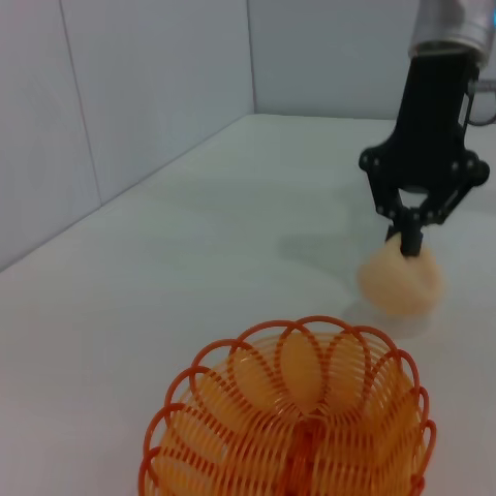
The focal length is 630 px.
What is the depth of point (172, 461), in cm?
33.0
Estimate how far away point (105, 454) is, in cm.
36.0
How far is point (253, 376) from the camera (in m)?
0.379
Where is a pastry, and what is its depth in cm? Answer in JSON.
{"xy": [400, 284], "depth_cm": 42.8}
